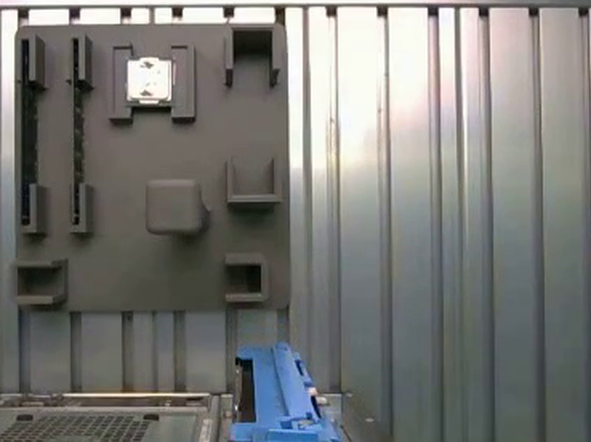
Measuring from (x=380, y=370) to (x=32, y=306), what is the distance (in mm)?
271

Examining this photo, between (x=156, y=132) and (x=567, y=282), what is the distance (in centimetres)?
34.0

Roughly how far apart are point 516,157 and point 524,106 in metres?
0.041

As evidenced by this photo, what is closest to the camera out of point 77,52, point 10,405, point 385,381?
point 10,405

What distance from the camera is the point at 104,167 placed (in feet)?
1.541

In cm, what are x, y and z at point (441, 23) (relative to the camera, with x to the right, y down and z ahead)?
(11.3, -15.5, 50.9)

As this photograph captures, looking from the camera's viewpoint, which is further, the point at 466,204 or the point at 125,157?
the point at 466,204

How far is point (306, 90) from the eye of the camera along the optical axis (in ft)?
1.631

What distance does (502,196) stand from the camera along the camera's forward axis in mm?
508

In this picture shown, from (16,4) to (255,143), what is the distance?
0.215 metres

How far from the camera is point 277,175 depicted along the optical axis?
45.5 cm

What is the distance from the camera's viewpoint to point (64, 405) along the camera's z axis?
16.73 inches

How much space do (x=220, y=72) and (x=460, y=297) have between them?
253 mm

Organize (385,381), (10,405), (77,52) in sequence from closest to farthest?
1. (10,405)
2. (77,52)
3. (385,381)

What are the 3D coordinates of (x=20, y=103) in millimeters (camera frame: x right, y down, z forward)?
(-203, -87, 453)

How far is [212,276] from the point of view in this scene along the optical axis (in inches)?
18.76

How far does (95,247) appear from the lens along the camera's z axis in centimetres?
46.8

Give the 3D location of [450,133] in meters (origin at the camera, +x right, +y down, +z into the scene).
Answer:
(0.120, -0.068, 0.506)

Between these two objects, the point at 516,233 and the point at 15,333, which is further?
the point at 516,233

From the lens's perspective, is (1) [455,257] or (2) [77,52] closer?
(2) [77,52]

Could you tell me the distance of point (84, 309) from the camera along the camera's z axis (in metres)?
0.467

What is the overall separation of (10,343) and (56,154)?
14.9 centimetres

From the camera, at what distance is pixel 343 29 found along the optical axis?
0.502 metres
